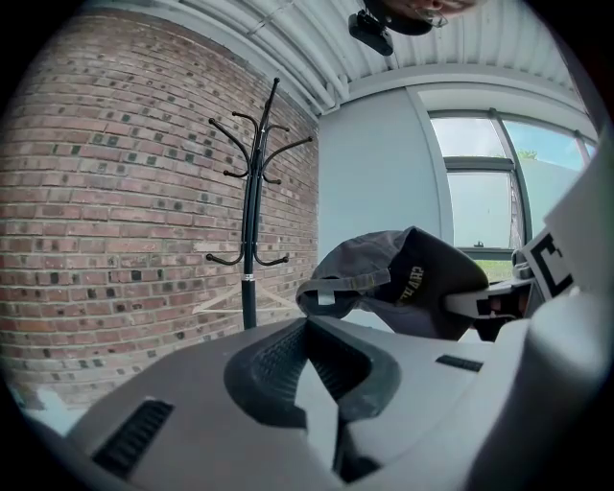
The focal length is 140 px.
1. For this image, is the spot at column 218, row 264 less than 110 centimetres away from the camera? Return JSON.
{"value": true}
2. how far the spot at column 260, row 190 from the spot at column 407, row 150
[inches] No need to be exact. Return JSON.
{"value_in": 52}
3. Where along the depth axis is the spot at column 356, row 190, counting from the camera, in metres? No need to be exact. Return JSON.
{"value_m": 1.26}
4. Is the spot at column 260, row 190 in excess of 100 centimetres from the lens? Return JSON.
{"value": false}
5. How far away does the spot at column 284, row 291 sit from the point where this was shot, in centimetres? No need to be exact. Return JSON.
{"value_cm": 108}
